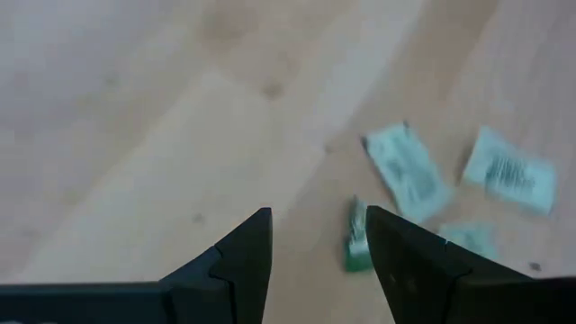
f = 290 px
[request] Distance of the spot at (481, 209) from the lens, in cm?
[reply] 18.5 centimeters.
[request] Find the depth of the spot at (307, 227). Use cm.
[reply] 17.2 centimeters.
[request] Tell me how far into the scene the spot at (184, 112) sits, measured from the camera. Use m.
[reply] 0.186 meters.
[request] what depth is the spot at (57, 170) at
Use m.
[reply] 0.168 meters.
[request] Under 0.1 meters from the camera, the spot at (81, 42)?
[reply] No.
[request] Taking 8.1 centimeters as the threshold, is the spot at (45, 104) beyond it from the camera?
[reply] Yes.
